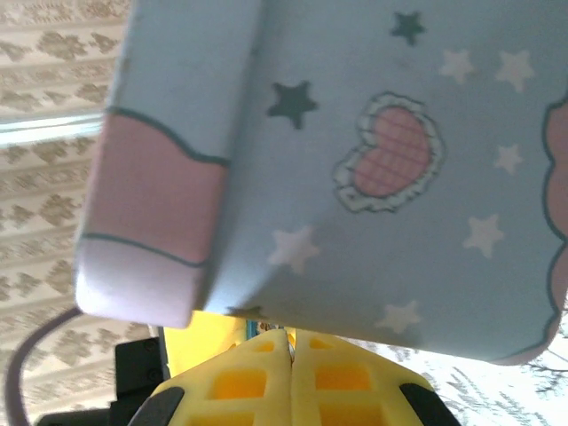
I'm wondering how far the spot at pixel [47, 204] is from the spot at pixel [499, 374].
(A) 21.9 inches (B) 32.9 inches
(B) 32.9 inches
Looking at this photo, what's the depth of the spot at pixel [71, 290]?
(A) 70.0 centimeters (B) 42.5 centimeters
(A) 70.0 centimeters
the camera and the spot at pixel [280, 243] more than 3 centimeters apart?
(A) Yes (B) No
(A) Yes
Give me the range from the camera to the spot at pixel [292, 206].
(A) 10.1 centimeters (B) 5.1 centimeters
(B) 5.1 centimeters
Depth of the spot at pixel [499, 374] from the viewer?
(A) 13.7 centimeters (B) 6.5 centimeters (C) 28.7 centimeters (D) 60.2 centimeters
(A) 13.7 centimeters
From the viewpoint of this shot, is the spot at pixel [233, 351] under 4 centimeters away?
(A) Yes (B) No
(B) No
